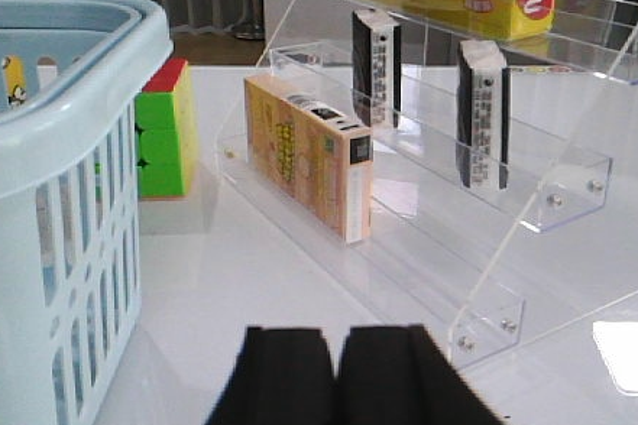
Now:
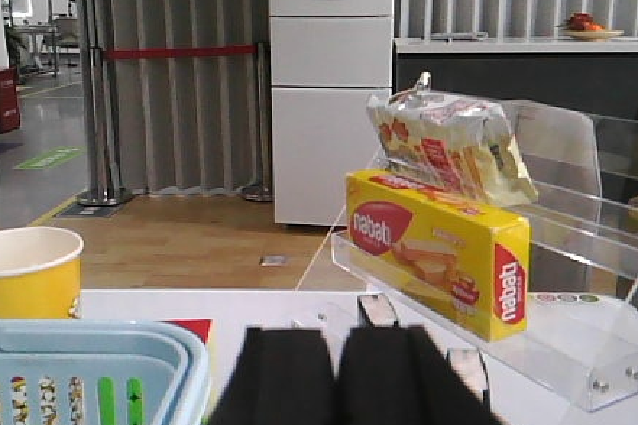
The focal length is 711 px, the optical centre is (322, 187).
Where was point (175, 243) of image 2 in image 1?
hidden
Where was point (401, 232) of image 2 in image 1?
out of view
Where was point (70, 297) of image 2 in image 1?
hidden
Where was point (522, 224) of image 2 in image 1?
out of view
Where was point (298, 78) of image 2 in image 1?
out of view
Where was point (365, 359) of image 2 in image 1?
on the gripper
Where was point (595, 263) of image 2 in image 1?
out of view
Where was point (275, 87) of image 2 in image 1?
out of view
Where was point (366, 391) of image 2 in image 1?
on the gripper
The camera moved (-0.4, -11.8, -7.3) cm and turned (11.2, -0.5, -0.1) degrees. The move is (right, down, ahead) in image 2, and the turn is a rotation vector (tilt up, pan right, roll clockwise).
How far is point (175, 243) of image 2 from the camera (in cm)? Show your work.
In image 1: hidden, so can't triangulate
Estimated depth ≈ 344.0 cm
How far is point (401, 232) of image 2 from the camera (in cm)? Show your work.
In image 1: out of view, so can't triangulate
Estimated depth ≈ 60.0 cm
